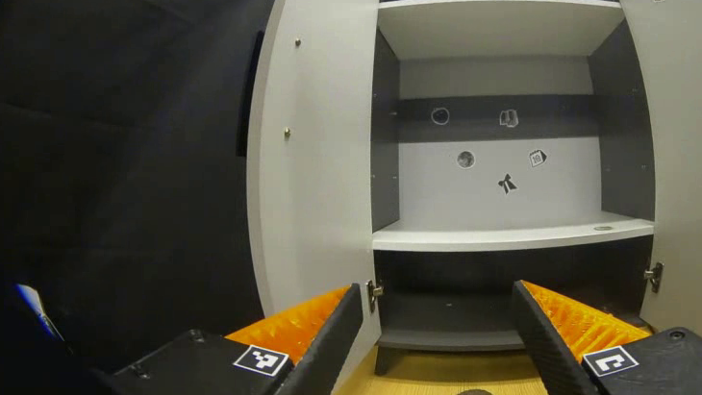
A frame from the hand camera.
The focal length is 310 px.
i need the depth for the point at (478, 330)
(Unit: m) No need to be exact. Just the number.
=> 0.46
Please report the distance between the lens and the point at (341, 9). (Unit: m) No need to be exact. Just the number.
=> 0.36
please estimate depth for the open shoe cabinet at pixel (498, 237)
(Unit: m) No need to be exact. Just the number.
=> 0.44
camera-to-point at (380, 101) minus camera-to-point at (310, 22)? (Unit: m) No need to be exact. Just the number.
=> 0.31
Is the separation between the point at (271, 122) and the camera under 0.2 m?
=> No.
Who's farther from the camera here, the point at (684, 259) or the point at (221, 310)?
=> point at (221, 310)
